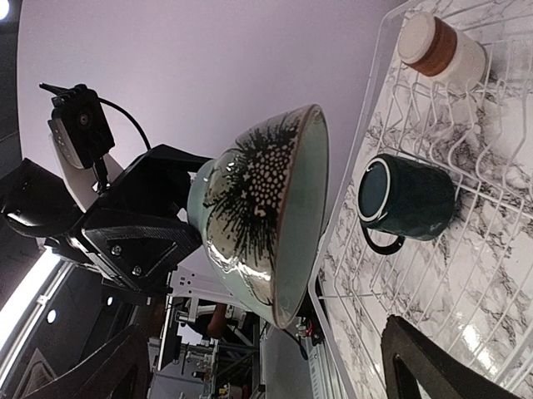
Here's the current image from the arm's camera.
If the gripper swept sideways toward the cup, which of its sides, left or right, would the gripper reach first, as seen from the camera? left
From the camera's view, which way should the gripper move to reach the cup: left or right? right
